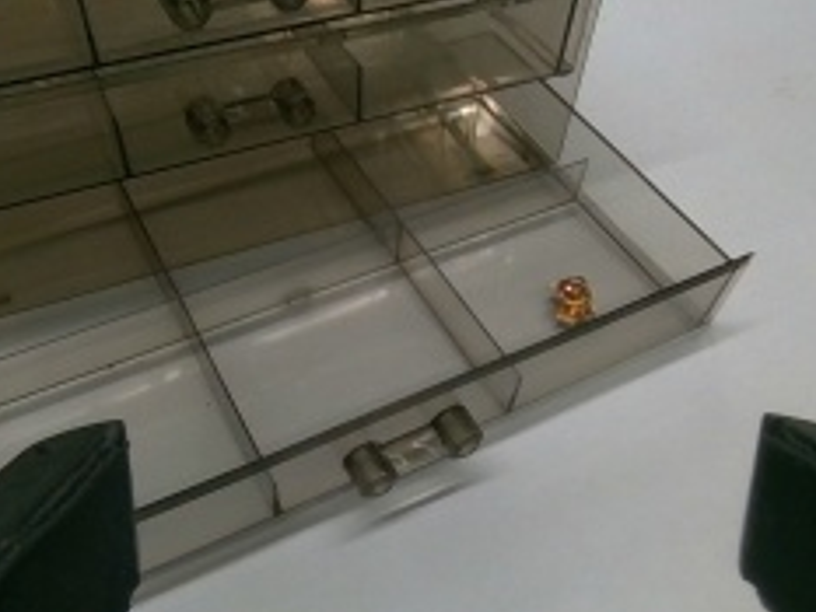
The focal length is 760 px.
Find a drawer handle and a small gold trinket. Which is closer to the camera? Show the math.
Drawer handle: at (379, 463), depth ≈ 18.7 cm
Small gold trinket: at (569, 295), depth ≈ 23.8 cm
Compare the depths: 18.7 < 23.8
Closer to the camera: drawer handle
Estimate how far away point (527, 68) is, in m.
0.245
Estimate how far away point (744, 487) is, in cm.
20.7
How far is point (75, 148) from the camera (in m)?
0.202
